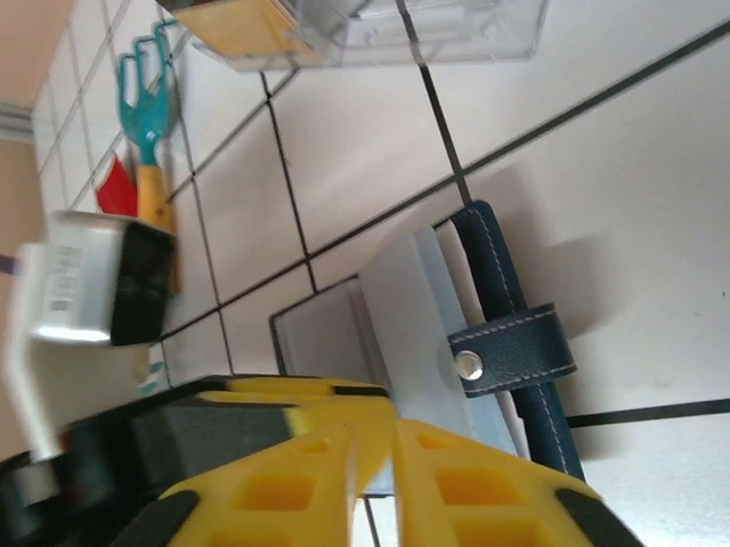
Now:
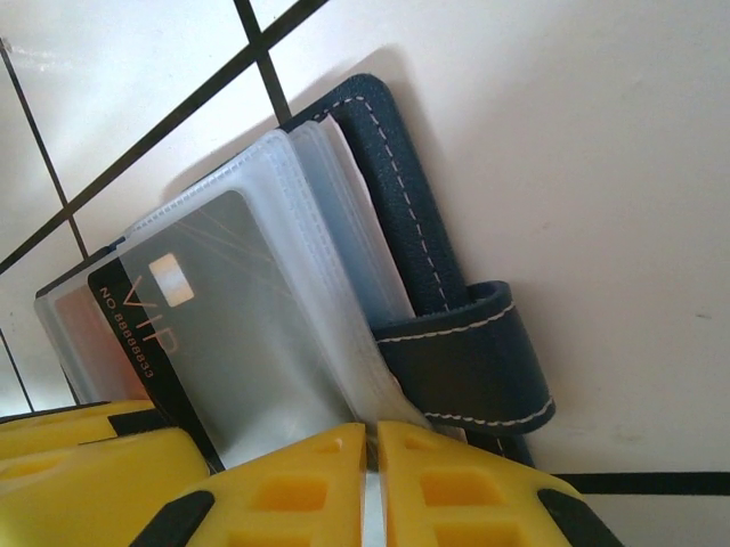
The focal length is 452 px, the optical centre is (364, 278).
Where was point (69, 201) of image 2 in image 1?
[309, 251]
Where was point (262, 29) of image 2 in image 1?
[463, 167]
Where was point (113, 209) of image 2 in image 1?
[343, 257]
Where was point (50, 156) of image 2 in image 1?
[302, 225]
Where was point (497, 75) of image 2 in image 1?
[591, 197]
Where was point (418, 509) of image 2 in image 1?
on the gripper
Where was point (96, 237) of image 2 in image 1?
[325, 277]
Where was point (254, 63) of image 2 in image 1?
[455, 183]
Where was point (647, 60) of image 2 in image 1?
[663, 195]
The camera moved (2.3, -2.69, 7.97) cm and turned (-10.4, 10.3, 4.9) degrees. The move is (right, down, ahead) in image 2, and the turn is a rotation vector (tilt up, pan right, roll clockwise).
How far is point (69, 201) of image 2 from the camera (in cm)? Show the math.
Same point in image 1: (309, 251)
Lens distortion: small
With the camera's turn undone = (309, 251) rotated by (10.4, -10.3, -4.9) degrees = (215, 173)
Parallax in x = 215 - 69 = 146 px
Pixels from centre = 215 - 364 = -149 px
Depth = (focal length * move right - pixels from centre * move ahead) / parallax = (452 * 2.3 - (-149) * 7.97) / 146 = (1039.6 - (-1187.53)) / 146 = 2227.13 / 146 = 15.3 cm
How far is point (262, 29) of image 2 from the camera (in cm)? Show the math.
Same point in image 1: (463, 167)
Lens distortion: small
With the camera's turn undone = (463, 167) rotated by (10.4, -10.3, -4.9) degrees = (370, 73)
Parallax in x = 370 - 262 = 108 px
Pixels from centre = 370 - 364 = 6 px
Depth = (focal length * move right - pixels from centre * move ahead) / parallax = (452 * 2.3 - 6 * 7.97) / 108 = (1039.6 - 47.82) / 108 = 991.78 / 108 = 9.2 cm
